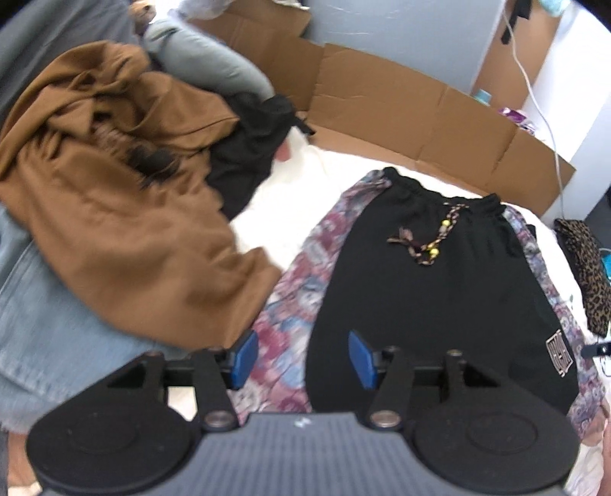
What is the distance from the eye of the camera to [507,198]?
0.610 meters

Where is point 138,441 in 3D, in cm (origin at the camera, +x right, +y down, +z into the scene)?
(-3.7, 3.8, 4.5)

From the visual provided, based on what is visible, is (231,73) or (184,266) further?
(231,73)

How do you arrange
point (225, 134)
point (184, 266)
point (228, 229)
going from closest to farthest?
point (184, 266) < point (228, 229) < point (225, 134)

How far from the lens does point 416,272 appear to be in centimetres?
36.3

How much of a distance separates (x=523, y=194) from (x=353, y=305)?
65.6cm

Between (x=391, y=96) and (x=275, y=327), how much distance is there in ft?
1.870

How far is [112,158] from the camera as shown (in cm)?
19.4

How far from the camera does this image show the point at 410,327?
31.0 cm

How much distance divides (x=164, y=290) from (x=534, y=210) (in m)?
0.888

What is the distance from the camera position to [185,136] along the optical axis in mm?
301

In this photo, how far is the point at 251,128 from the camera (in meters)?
0.334

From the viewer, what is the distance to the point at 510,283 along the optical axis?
0.396 m

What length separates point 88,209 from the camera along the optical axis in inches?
6.70

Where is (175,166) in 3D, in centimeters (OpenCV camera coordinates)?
(-13.7, -10.7, 26.2)

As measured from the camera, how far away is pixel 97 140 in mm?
183

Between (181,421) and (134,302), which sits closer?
(181,421)

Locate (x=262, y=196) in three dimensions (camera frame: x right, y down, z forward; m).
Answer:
(-0.058, -0.097, 0.373)

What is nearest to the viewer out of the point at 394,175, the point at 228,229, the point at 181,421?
the point at 181,421

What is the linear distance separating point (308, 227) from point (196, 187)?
15.4 centimetres

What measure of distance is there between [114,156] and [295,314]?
0.750 feet

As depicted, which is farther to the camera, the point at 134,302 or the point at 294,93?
the point at 294,93

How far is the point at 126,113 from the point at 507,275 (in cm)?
59.4
